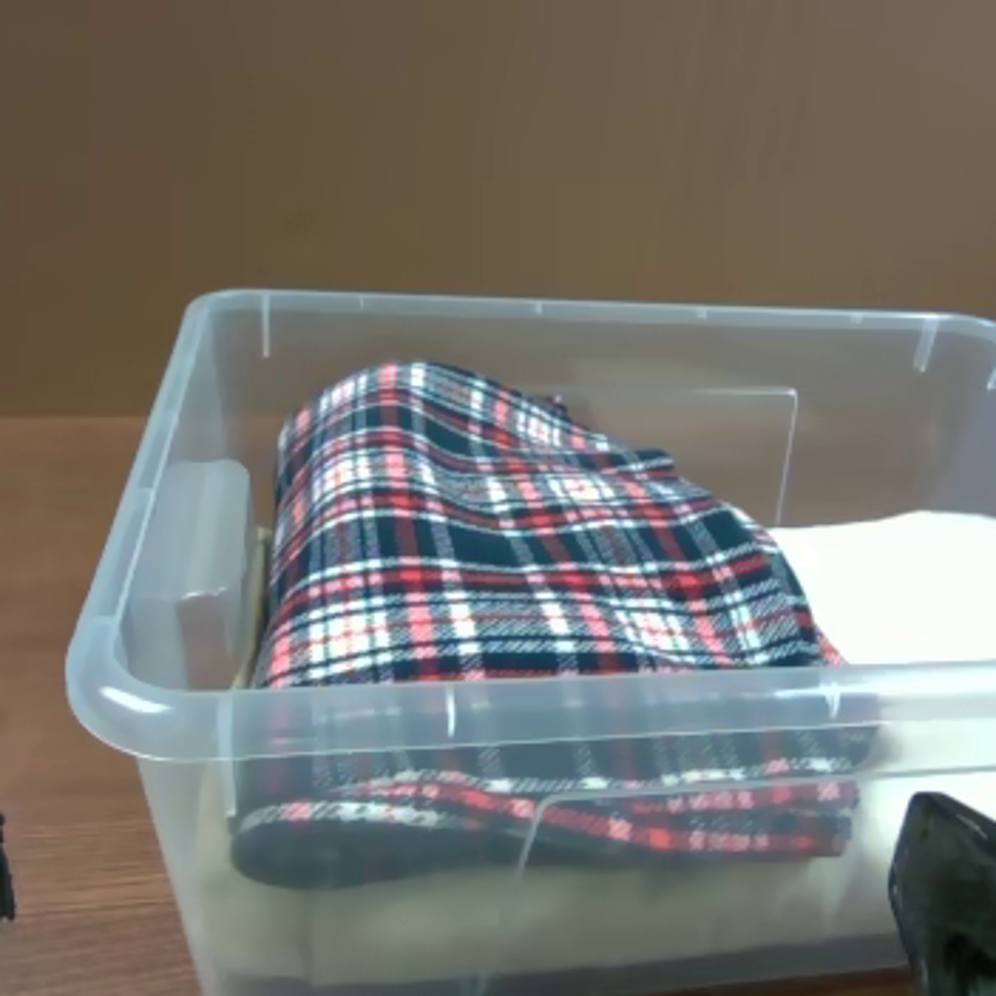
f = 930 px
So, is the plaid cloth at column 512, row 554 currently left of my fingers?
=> No
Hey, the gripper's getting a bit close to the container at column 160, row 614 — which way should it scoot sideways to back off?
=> Right
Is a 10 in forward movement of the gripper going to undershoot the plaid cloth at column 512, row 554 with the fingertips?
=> No
